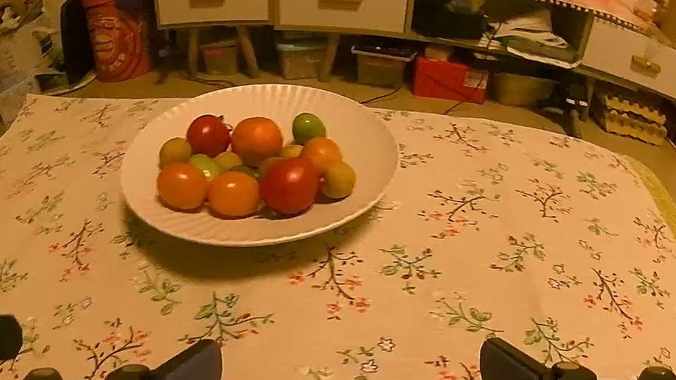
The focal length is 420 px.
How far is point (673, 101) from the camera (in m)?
1.03
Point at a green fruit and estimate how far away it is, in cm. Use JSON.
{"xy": [305, 125], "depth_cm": 31.7}
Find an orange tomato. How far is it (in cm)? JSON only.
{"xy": [256, 138], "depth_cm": 31.0}
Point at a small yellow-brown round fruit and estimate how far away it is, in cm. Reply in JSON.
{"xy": [340, 178], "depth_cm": 27.1}
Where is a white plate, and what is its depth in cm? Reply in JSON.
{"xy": [368, 145], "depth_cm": 32.4}
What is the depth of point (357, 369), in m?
0.22
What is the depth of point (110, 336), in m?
0.22
